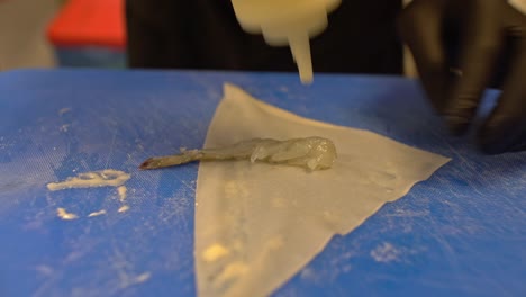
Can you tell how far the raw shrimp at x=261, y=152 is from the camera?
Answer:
0.530 metres.
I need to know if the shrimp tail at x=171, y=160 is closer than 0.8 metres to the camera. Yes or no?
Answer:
Yes.
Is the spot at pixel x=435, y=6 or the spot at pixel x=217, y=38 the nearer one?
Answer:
The spot at pixel x=435, y=6.
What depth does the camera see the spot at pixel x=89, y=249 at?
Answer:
0.462 metres.
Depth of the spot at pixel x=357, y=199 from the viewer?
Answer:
0.501 metres.
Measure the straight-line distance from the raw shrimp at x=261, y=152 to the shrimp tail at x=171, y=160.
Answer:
0.053 metres.
